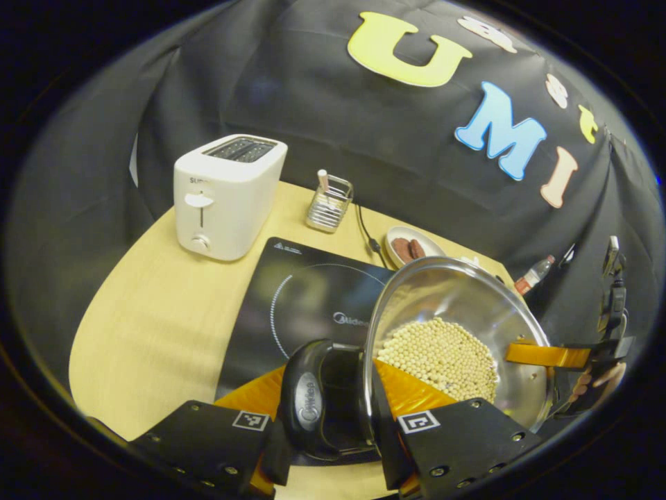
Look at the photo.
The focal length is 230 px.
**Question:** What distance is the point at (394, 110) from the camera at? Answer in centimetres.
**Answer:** about 36.9 centimetres

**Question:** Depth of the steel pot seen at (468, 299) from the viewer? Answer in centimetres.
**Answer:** about 24.4 centimetres

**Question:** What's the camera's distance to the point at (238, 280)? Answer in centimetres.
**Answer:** about 27.9 centimetres

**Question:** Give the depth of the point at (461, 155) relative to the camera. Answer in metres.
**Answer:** about 0.426 metres

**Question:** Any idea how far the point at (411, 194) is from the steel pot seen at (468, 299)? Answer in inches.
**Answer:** about 13.9 inches

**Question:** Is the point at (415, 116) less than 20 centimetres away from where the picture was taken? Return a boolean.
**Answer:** false

